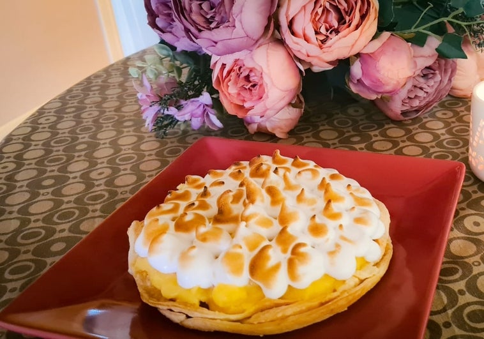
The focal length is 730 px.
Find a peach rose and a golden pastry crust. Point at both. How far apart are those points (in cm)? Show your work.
Peach rose: at (257, 80), depth ≈ 59.2 cm
Golden pastry crust: at (267, 306), depth ≈ 42.1 cm
Difference across the image ≈ 15.2 cm
Depth difference = 59.2 - 42.1 = 17.1 cm
Distance = sqrt(difference across the image^2 + depth difference^2) = sqrt(15.2^2 + 17.1^2) = 22.9 cm
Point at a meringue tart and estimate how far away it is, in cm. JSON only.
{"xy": [260, 246], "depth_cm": 43.6}
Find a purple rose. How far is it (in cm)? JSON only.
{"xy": [420, 91], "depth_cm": 63.5}
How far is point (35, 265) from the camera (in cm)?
52.2
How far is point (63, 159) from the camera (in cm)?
68.9
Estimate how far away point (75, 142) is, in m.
0.73
